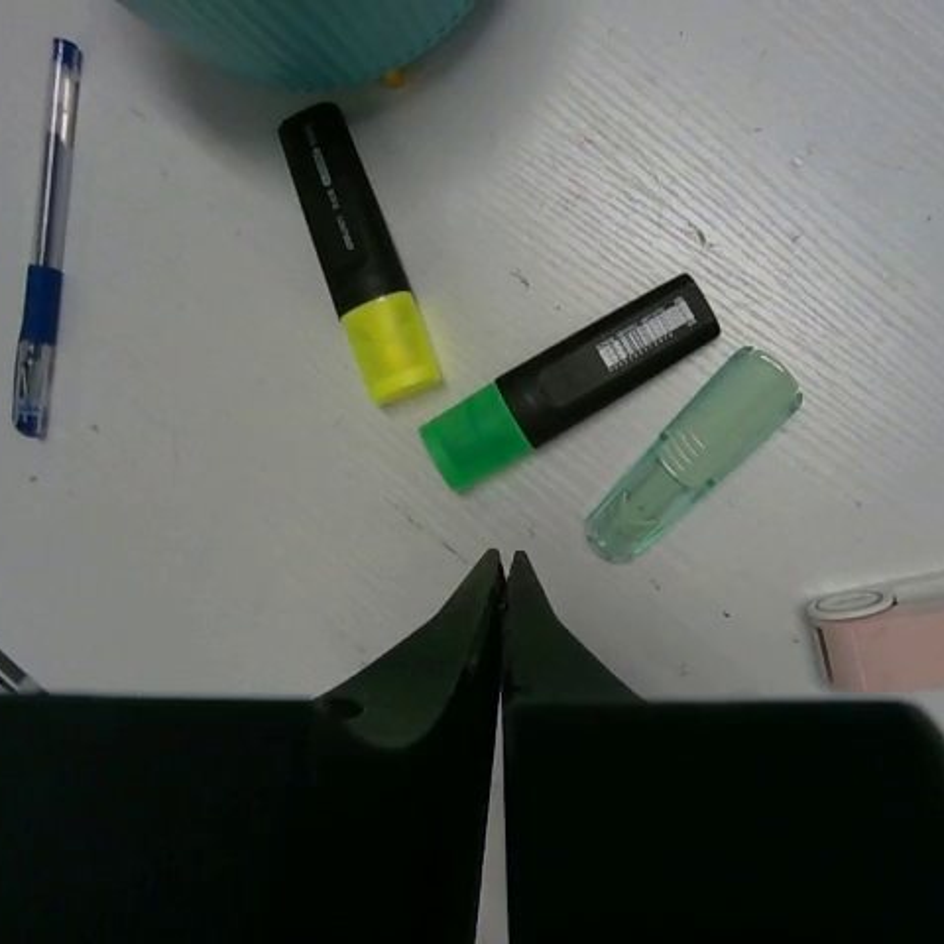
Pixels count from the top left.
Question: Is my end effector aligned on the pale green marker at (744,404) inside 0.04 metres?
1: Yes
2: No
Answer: 2: No

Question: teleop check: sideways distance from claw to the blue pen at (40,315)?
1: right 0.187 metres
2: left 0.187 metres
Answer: 2: left 0.187 metres

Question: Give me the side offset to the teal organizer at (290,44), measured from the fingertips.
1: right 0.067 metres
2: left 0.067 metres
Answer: 2: left 0.067 metres

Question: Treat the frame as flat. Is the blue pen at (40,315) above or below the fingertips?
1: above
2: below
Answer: 1: above

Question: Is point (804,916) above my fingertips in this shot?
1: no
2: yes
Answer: 1: no

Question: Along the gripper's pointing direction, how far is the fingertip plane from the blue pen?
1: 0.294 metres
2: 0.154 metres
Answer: 2: 0.154 metres

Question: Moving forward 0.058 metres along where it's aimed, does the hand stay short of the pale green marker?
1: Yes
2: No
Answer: 1: Yes

